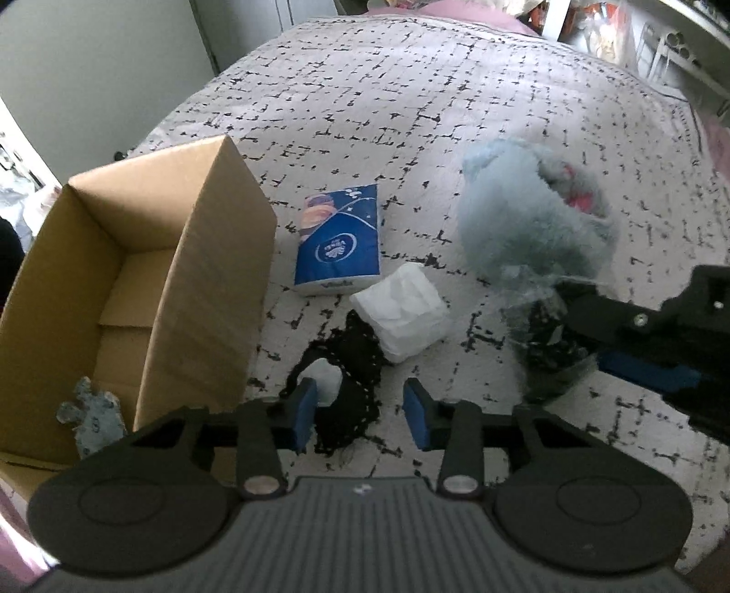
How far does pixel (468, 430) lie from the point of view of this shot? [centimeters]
The range from the camera to pixel (468, 430) is 7.9 centimeters.

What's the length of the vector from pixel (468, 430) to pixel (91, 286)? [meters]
The segment joining pixel (468, 430) and pixel (91, 286) has a length of 0.269 meters.

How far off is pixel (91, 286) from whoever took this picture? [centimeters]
In camera coordinates, pixel (91, 286) has a depth of 20.0 centimeters.

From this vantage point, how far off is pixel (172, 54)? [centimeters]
Seen from the camera, pixel (172, 54) lies at a depth of 98.6 centimeters.

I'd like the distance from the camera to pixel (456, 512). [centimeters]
Measured from the camera, pixel (456, 512) is 5.1 centimeters away.

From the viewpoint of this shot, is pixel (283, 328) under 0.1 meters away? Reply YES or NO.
NO

